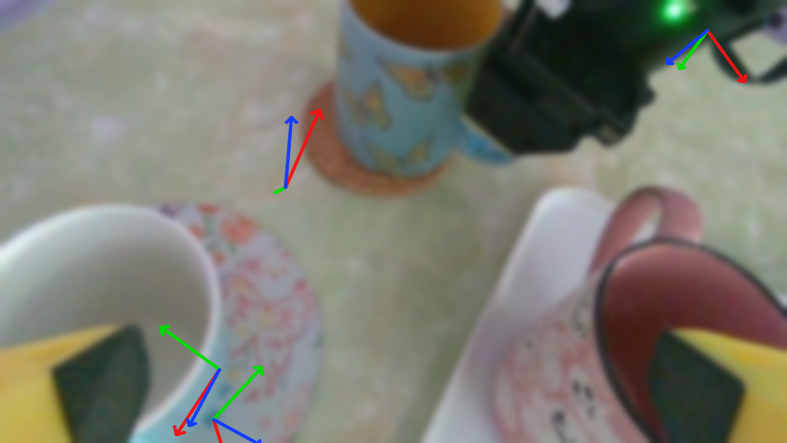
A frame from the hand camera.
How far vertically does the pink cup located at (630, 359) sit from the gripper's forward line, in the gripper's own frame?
down: 15.1 centimetres
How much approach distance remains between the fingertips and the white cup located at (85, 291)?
around 9.1 centimetres
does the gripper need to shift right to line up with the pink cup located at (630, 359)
yes
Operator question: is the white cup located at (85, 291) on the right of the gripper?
no
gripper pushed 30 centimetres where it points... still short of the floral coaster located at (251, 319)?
no
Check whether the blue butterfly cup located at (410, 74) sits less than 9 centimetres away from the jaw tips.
no
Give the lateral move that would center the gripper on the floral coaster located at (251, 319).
left: 7.8 centimetres
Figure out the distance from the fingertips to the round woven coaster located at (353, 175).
around 24.5 centimetres
